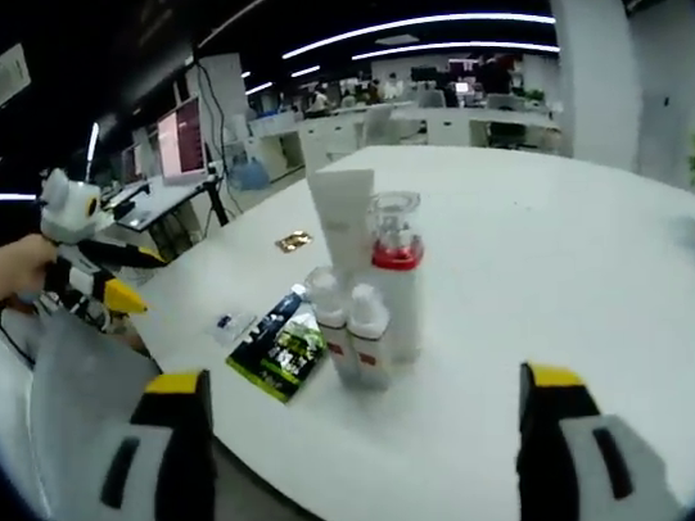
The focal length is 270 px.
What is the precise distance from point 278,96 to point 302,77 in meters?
0.690

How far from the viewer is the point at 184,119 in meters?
0.600

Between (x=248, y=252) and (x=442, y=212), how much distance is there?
40.3cm

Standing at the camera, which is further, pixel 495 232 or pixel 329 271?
pixel 495 232

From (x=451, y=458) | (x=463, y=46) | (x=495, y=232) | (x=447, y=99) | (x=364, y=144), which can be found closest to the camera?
(x=451, y=458)

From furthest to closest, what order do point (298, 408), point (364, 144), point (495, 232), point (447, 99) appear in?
1. point (447, 99)
2. point (364, 144)
3. point (495, 232)
4. point (298, 408)

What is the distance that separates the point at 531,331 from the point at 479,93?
4.740 metres

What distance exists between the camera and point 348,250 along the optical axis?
0.235 m

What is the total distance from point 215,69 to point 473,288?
516.4 cm

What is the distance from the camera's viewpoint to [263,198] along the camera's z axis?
10.308 ft

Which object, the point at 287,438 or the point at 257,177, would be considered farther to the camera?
the point at 257,177

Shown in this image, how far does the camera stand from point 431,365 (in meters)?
0.249

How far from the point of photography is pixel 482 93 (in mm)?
3346

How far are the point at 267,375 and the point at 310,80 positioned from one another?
6.045 metres

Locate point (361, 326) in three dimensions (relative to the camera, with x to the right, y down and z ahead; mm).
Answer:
(10, 48, 193)

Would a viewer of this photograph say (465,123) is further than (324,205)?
Yes

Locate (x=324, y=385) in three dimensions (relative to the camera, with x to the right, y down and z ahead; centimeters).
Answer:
(-2.5, 12.8, 25.4)

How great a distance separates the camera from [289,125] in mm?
3323

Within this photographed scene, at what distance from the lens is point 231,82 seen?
3699 millimetres

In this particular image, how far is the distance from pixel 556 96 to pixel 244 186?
5.671m

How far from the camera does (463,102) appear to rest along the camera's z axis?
12.025 ft

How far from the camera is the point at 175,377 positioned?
8.6cm

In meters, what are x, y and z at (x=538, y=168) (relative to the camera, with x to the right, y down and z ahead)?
(0.596, -0.285, 0.652)
